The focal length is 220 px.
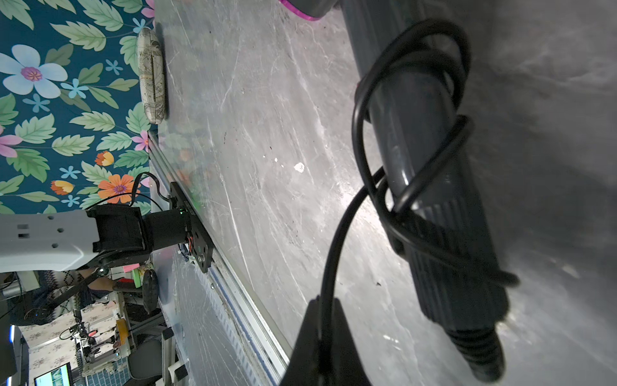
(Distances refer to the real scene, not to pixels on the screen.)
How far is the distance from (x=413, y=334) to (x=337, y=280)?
0.07 meters

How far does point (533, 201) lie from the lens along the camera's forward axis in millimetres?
100

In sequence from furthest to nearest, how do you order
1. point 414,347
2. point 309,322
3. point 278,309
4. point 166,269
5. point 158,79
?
point 166,269, point 158,79, point 278,309, point 414,347, point 309,322

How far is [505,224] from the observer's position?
0.11 m

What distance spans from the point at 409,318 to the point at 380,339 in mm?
34

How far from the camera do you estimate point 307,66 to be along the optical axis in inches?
7.17

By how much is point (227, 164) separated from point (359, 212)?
216 mm

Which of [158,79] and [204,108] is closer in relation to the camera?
[204,108]

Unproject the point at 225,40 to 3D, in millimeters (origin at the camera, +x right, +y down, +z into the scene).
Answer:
(-115, -169, 266)

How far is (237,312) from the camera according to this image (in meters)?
0.34

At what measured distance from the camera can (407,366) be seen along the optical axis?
0.15 metres

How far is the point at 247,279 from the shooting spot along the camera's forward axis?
0.30 m

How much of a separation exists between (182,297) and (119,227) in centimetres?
30.2

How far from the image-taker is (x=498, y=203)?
0.357 feet

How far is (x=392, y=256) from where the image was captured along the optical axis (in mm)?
151

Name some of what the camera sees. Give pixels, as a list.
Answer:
- black cord [337,239]
- handle [416,134]

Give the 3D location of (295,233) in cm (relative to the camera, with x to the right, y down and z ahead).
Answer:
(-2.3, 4.3, 22.0)
